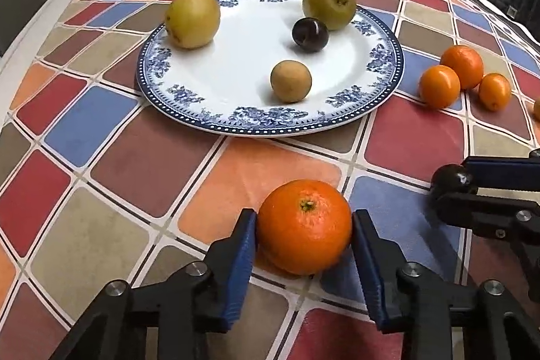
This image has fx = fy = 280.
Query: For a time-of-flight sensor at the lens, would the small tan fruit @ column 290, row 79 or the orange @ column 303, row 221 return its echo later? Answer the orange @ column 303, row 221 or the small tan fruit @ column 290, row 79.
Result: the small tan fruit
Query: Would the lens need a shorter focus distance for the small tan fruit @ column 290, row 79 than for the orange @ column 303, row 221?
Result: no
